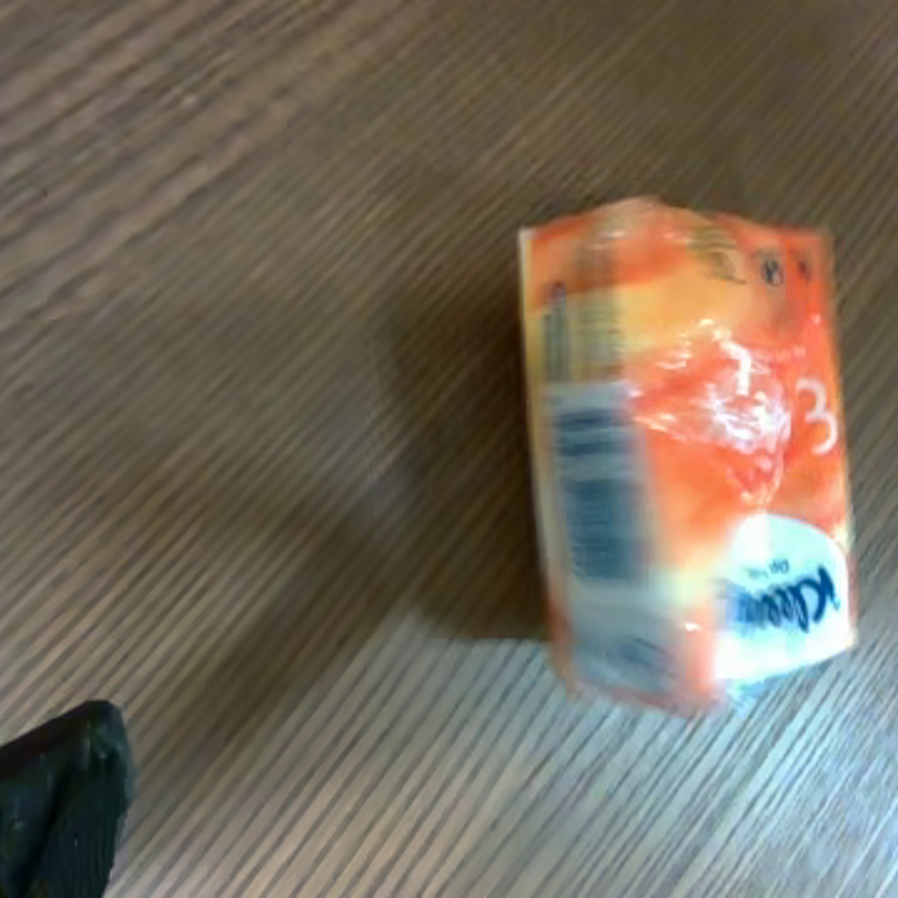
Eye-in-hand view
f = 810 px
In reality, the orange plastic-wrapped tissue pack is 51 mm wide.
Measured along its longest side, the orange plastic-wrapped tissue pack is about 76 mm.
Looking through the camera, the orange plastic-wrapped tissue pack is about 117 mm away.
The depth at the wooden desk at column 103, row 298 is 113 mm.
